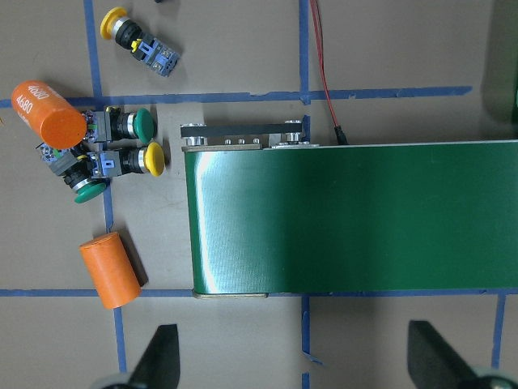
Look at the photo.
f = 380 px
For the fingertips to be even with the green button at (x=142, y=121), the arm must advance 10.4 inches.
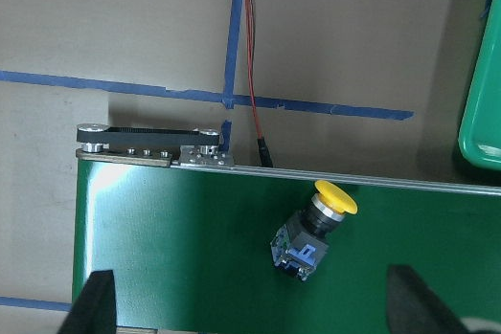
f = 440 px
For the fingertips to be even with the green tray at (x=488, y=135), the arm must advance 11.2 inches.
